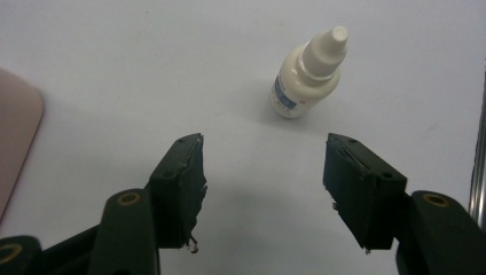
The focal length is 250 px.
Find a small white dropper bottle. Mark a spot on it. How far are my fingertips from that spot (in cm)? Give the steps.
Where the fingertips would meet: pixel (262, 151), depth ≈ 11.2 cm
Small white dropper bottle: pixel (308, 78), depth ≈ 11.8 cm
Forward = object depth - fingertip depth = 11.8 - 11.2 = 0.6 cm
Right of the fingertips ≈ 2.3 cm
Down from the fingertips ≈ -3.4 cm
Total distance = √(forward² + right² + down²) = √(0.6² + 2.3² + (-3.4)²) = 4.1 cm
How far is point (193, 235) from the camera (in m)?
0.16
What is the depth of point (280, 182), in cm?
17.0
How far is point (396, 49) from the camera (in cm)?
18.6
